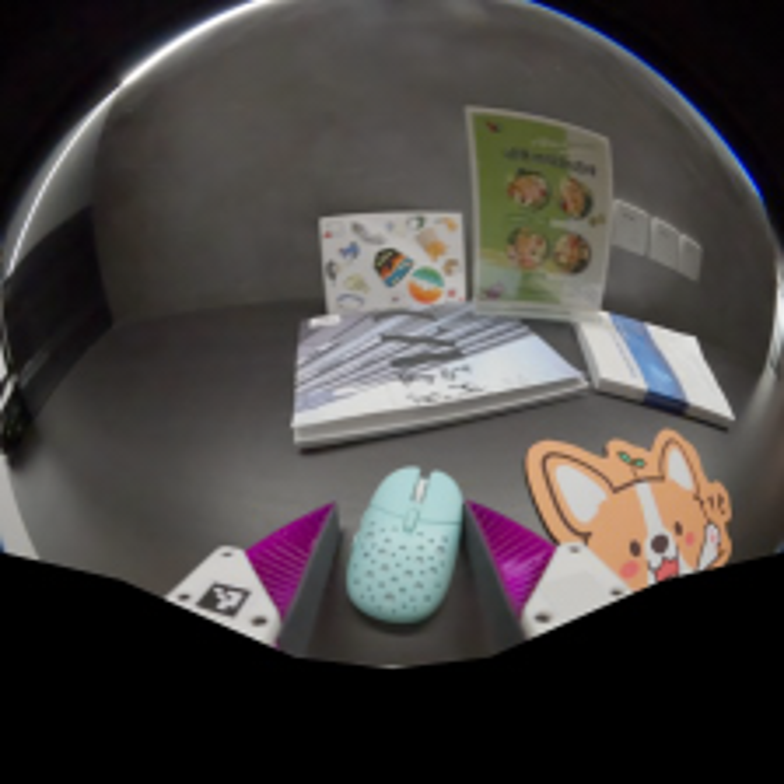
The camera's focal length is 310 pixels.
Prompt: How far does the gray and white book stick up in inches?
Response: 0.9 inches

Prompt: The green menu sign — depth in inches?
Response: 11.7 inches

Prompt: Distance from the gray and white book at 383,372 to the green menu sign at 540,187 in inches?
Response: 12.7 inches

